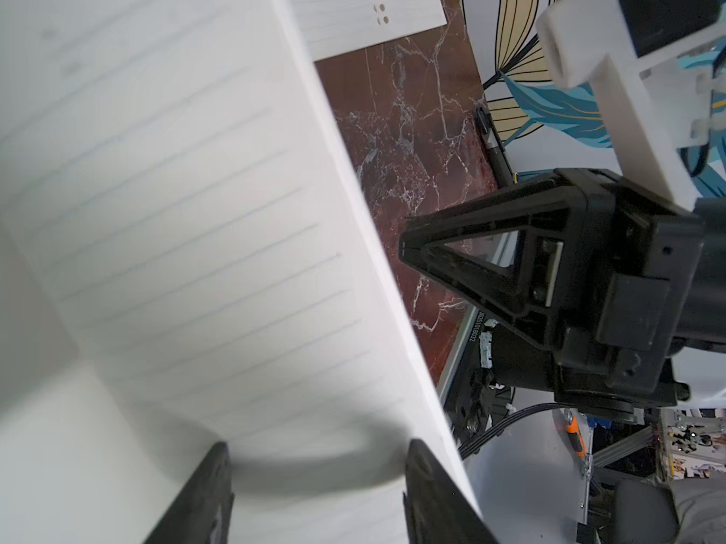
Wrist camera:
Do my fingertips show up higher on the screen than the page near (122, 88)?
No
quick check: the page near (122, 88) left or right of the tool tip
Left
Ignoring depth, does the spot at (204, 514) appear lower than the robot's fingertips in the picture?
Yes
